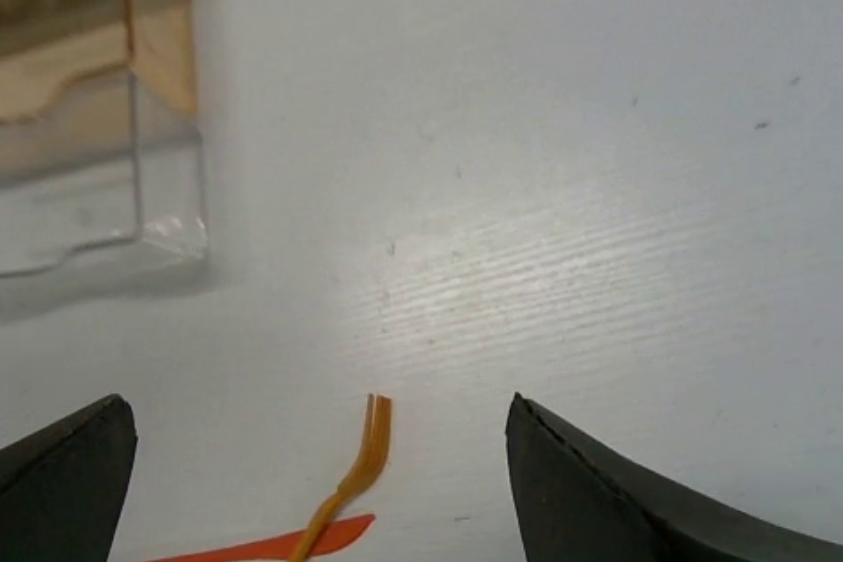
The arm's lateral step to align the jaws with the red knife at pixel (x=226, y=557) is 55 millimetres to the left.
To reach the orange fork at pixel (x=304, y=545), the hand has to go left.
